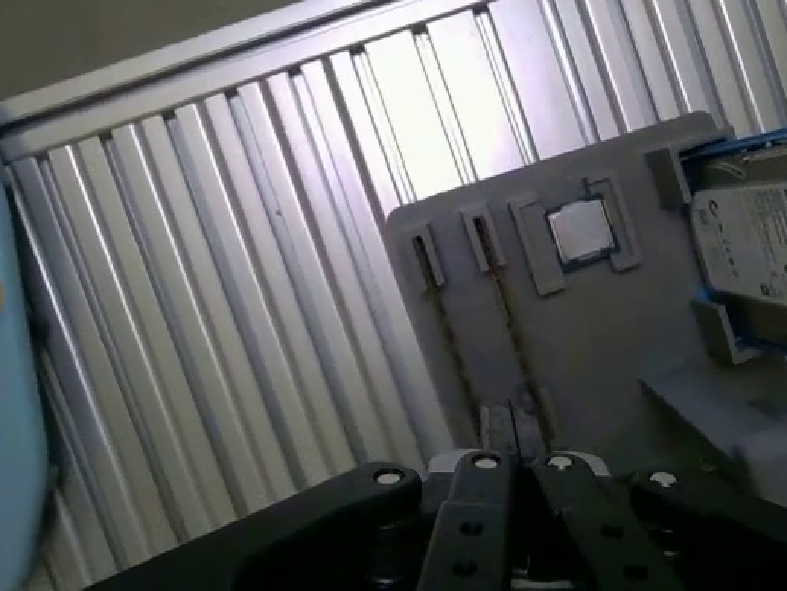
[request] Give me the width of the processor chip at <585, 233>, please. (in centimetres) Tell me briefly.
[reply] Something like 3.3 cm.
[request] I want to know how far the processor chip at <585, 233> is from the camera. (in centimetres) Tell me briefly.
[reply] Approximately 34.8 cm.
